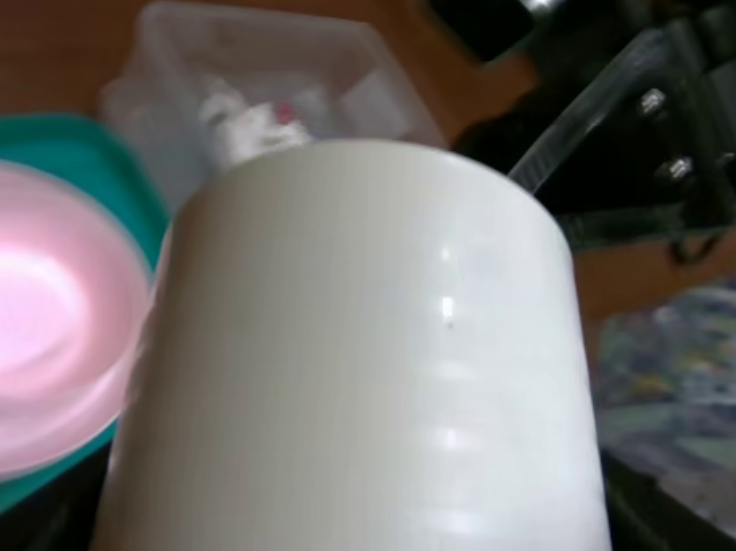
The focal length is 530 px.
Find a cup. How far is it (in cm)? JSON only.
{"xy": [353, 342], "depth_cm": 6.3}
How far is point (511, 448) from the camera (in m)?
0.063
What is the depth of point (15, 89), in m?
0.387
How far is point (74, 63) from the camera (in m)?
0.436
